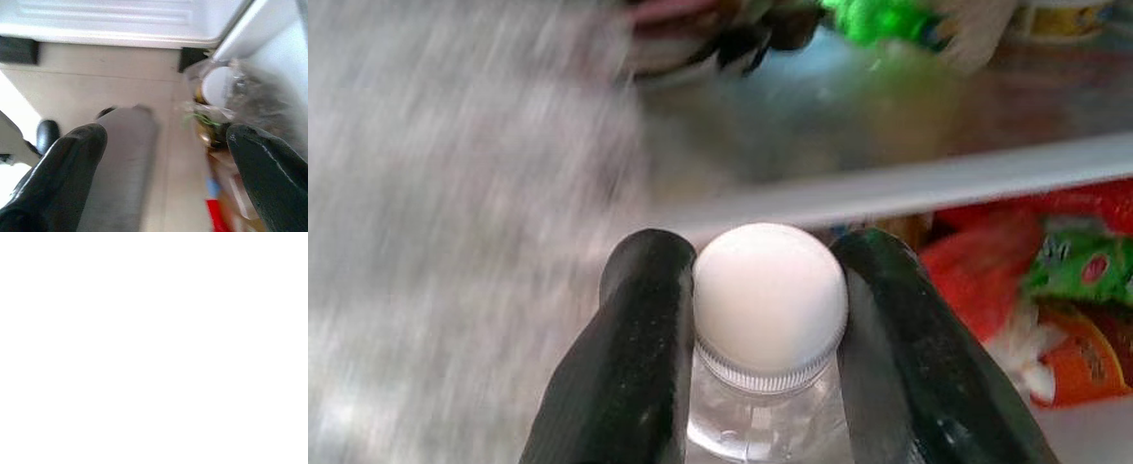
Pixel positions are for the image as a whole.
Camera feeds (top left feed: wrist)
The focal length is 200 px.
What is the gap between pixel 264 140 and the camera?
0.075 m

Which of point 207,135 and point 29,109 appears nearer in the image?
point 207,135

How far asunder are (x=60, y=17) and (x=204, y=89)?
38.7 cm

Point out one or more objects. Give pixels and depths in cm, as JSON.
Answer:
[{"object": "tiled floor", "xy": [120, 86], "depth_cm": 58.1}]

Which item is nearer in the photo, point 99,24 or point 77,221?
point 77,221

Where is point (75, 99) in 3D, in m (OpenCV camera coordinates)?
(-0.239, -0.044, 0.588)

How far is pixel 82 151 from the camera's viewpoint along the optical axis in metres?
0.074

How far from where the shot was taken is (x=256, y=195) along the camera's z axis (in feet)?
0.257

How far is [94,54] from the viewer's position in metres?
0.576

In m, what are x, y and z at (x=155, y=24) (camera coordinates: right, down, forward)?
(0.004, -0.216, 0.463)

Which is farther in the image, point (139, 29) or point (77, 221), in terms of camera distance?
point (139, 29)

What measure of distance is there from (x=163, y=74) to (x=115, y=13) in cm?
20.4

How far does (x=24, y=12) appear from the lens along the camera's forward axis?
0.469 metres

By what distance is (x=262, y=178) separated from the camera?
74mm

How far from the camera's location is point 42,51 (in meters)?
0.588

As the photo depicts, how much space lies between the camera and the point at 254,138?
0.079 metres

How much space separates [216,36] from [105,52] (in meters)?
0.315
